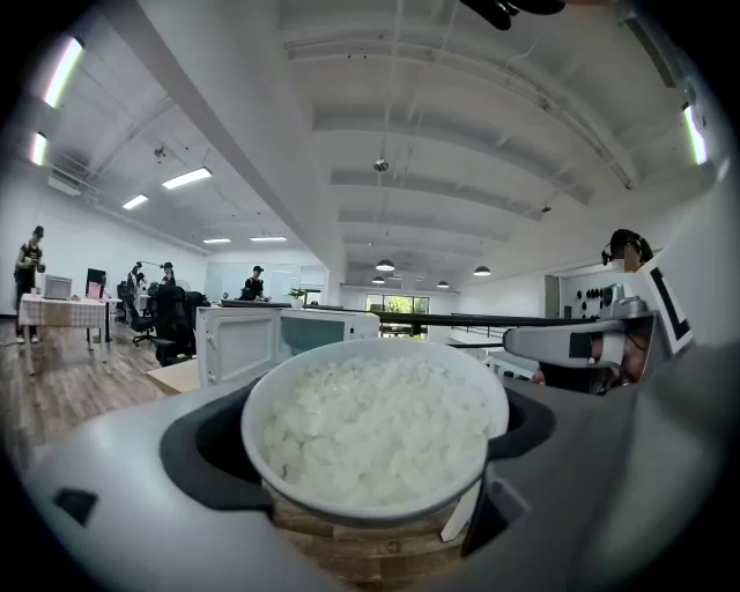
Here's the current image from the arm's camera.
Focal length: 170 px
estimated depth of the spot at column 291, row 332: 88.5 cm
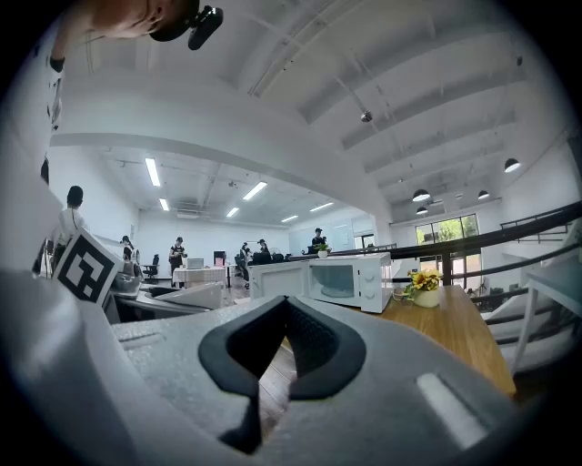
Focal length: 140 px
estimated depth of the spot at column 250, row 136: 155.3 cm
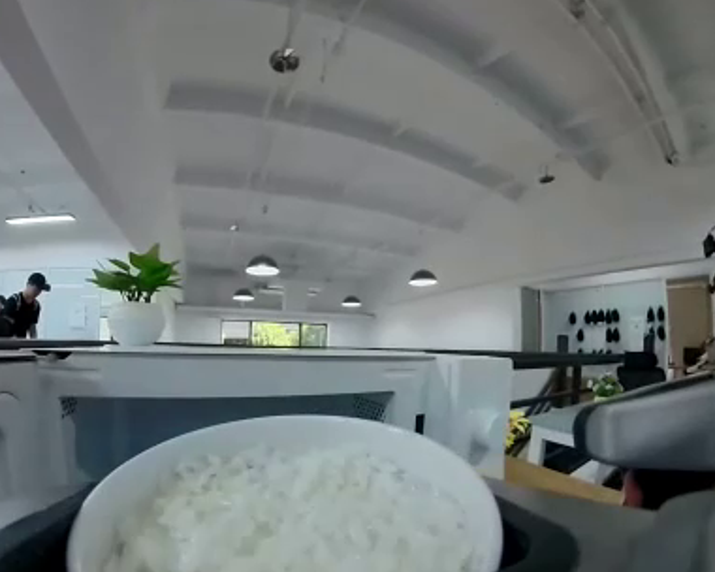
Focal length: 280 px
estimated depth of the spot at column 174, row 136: 288.0 cm
